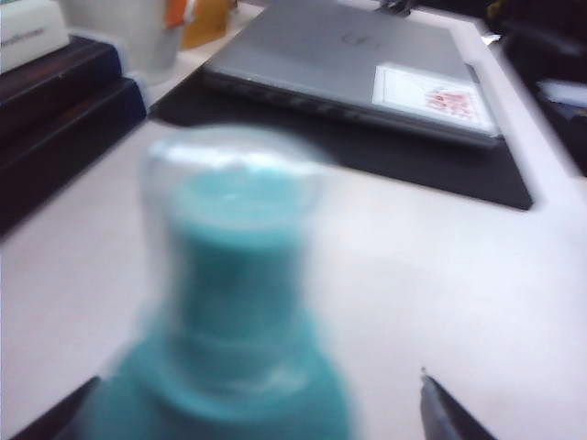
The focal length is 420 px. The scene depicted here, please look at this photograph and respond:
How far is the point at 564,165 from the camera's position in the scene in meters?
0.324

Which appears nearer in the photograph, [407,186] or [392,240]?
[392,240]

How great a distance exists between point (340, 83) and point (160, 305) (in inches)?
8.96

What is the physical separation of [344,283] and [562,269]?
12.4 centimetres

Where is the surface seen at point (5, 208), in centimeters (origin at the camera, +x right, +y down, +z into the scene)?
(-12.5, -0.5, 17.6)

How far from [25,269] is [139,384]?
6.7 cm

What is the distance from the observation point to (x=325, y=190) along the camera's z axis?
23.8 cm

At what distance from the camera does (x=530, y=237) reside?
9.40 inches

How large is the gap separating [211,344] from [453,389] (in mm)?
89

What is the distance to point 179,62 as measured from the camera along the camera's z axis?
34.9cm

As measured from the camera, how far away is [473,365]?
6.41 inches

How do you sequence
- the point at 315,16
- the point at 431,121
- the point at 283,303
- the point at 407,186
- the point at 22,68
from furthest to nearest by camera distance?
the point at 315,16, the point at 431,121, the point at 407,186, the point at 22,68, the point at 283,303

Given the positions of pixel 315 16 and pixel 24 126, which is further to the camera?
pixel 315 16

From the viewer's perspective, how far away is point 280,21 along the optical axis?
16.35 inches

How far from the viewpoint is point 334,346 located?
6.24 inches

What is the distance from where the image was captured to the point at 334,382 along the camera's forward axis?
0.149 metres

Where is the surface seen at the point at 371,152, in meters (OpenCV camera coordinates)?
(0.047, -0.046, 0.281)

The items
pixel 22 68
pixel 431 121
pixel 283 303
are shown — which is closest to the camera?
pixel 283 303

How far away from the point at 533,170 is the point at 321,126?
158 millimetres

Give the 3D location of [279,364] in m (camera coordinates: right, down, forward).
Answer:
(-0.008, 0.051, 0.148)

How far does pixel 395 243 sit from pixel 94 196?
14.9 centimetres

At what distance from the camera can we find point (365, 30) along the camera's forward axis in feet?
1.485

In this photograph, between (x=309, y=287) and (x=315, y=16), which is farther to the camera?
(x=315, y=16)
